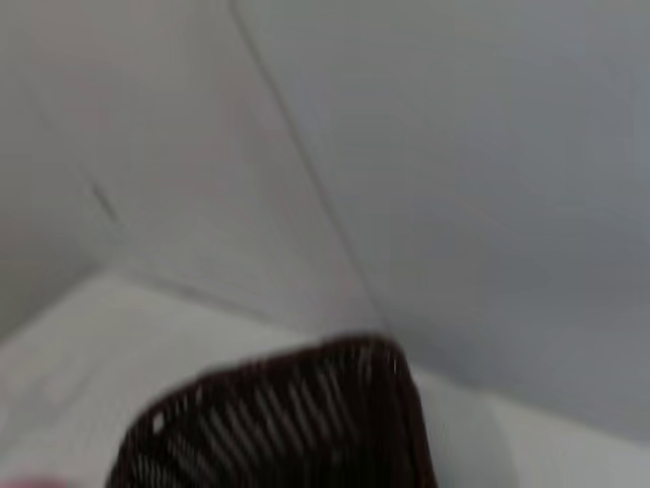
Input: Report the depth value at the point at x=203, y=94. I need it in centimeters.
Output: 45.0cm
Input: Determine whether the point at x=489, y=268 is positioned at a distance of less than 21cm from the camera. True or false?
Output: false
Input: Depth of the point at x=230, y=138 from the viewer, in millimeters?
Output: 467mm
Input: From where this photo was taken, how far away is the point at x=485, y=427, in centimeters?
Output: 45.0cm
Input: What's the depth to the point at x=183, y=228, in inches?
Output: 25.3in
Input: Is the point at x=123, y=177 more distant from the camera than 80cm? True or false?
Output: false
